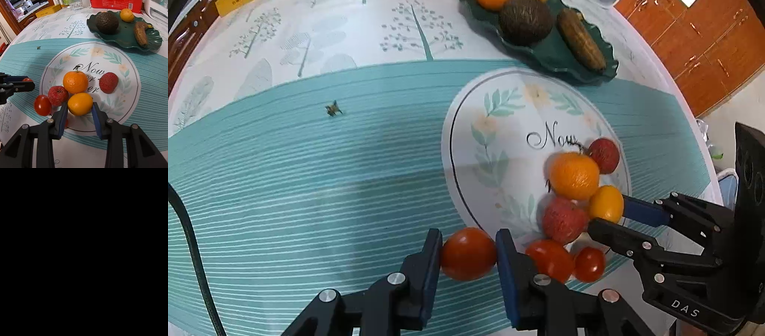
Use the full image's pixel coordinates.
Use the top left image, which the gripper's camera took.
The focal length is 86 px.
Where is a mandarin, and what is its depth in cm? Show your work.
Pixel: (75, 82)
Edges: (63, 84), (87, 79)
Size in pixels = sqrt((87 - 63)^2 + (84 - 79)^2) = 25 px
Physical size: about 3.9 cm
Distance from the camera = focal length * physical size / size in pixels = 86 * 3.9 / 25 = 13.4 cm
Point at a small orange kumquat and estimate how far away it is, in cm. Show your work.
Pixel: (79, 104)
Edges: (67, 106), (93, 102)
Size in pixels = sqrt((93 - 67)^2 + (106 - 102)^2) = 26 px
Physical size: about 3.5 cm
Distance from the camera = focal length * physical size / size in pixels = 86 * 3.5 / 26 = 11.6 cm
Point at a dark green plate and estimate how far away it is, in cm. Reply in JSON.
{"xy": [126, 41], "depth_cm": 17.8}
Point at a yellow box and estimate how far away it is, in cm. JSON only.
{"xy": [48, 11], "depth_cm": 41.5}
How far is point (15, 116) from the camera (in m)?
0.153
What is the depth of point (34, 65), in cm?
20.8
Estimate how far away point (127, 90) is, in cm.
13.3
